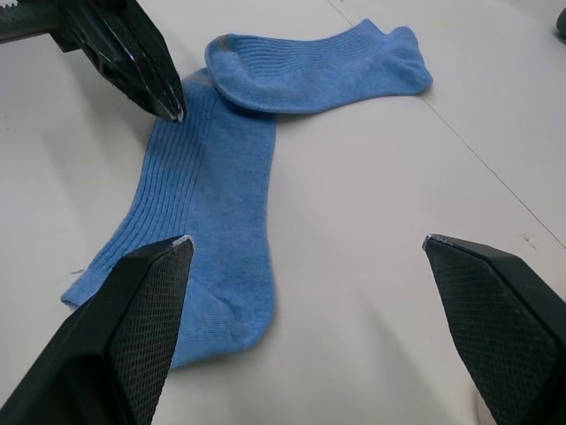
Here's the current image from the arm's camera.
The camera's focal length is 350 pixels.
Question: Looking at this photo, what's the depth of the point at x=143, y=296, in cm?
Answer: That's 6.8 centimetres.

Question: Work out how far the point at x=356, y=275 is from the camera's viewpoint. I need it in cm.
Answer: That's 19.5 centimetres.

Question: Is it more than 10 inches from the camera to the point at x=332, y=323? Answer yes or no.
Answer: no

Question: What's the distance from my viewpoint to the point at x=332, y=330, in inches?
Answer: The point at x=332, y=330 sits about 7.0 inches away.

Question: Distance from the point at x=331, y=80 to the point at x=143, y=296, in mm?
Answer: It comes to 244 millimetres.

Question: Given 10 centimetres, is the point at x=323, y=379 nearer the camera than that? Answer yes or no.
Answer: no

